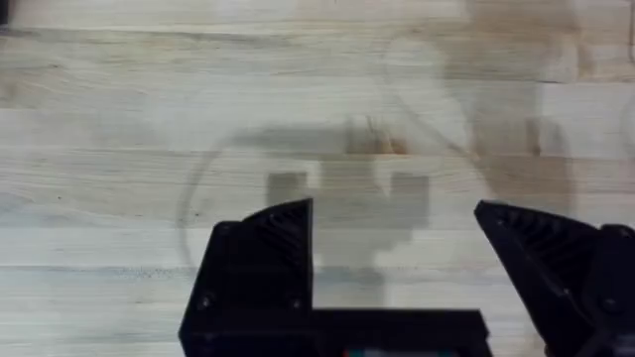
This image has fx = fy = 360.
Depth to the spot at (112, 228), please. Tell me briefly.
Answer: The spot at (112, 228) lies at roughly 43.4 cm from the camera.
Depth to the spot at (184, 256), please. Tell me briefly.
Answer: The spot at (184, 256) lies at roughly 43.7 cm from the camera.
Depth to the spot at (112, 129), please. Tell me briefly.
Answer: The spot at (112, 129) lies at roughly 43.0 cm from the camera.
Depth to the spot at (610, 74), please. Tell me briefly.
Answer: The spot at (610, 74) lies at roughly 44.5 cm from the camera.
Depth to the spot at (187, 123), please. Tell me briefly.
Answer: The spot at (187, 123) lies at roughly 43.2 cm from the camera.
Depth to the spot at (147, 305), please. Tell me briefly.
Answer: The spot at (147, 305) lies at roughly 43.8 cm from the camera.
